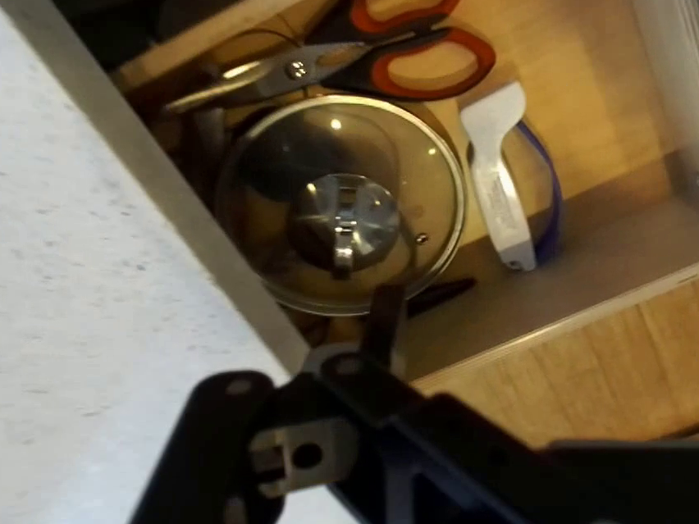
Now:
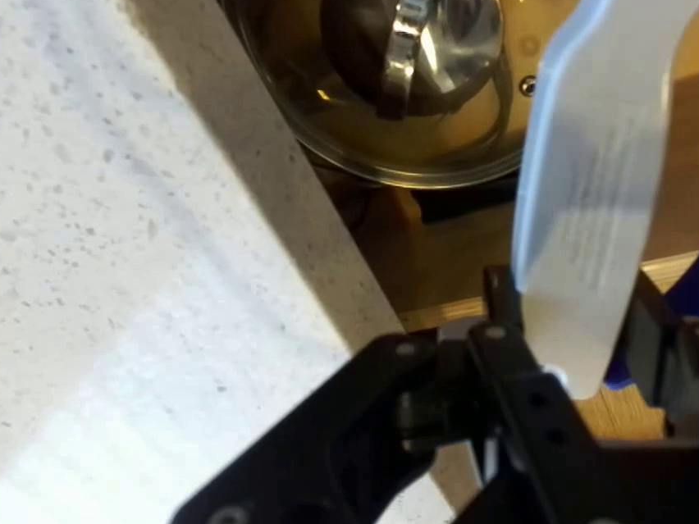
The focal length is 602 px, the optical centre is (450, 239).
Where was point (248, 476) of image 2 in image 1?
on the gripper
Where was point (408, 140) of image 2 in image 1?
[349, 283]
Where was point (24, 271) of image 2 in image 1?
[137, 421]
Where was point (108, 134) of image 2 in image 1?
[202, 333]
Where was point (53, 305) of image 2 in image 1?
[153, 439]
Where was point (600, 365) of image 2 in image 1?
hidden
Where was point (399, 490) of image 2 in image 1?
on the gripper
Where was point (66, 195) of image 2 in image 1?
[172, 370]
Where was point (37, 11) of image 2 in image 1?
[169, 281]
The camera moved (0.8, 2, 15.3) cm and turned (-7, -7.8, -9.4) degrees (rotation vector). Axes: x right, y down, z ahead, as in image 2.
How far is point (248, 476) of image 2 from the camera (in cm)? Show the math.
Match in image 1: it moves with the camera, so can't triangulate
Depth ≈ 8.6 cm
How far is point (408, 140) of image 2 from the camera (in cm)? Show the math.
Match in image 1: (349, 283)
Lens distortion: small
Corrected for the turn = (349, 283) rotated by (7, 7.8, 9.4) degrees = (432, 199)
Parallax in y = 199 − 140 = 59 px
Pixels from centre = 199 − 239 = -40 px
Depth = (focal length × move down − pixels from centre × move ahead) ÷ parallax = (602 × 2 − (-40) × 15.3) ÷ 59 = (1204 − (-612)) ÷ 59 = 1816 ÷ 59 = 30.8 cm
